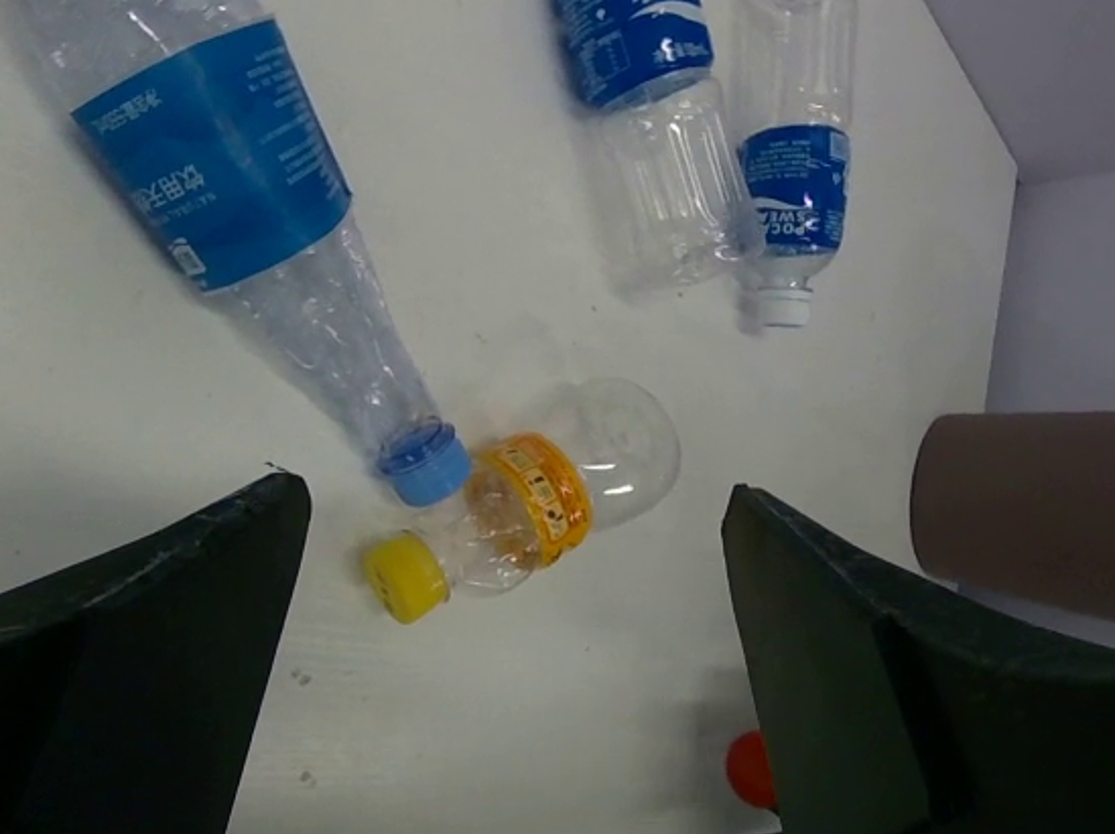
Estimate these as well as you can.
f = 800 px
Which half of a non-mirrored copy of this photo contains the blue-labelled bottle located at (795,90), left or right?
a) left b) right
b)
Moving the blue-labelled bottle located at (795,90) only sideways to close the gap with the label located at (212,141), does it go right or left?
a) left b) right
a)
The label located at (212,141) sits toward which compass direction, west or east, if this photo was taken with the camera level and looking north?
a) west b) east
a)
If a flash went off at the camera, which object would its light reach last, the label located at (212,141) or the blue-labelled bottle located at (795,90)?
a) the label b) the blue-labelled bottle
b)
